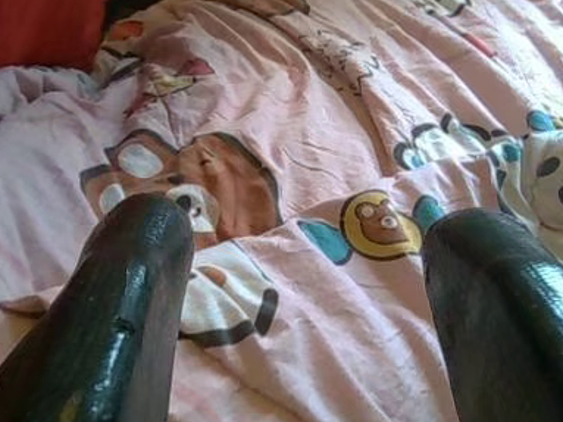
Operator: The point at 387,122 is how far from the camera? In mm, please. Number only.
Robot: 666
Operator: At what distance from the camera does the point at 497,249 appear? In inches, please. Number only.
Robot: 3.2
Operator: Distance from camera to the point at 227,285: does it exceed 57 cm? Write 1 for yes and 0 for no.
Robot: 0
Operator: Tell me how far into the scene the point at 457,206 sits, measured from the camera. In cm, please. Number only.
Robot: 53.8
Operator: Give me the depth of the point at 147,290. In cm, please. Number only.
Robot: 7.3
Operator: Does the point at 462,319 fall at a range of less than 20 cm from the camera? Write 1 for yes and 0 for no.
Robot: 1
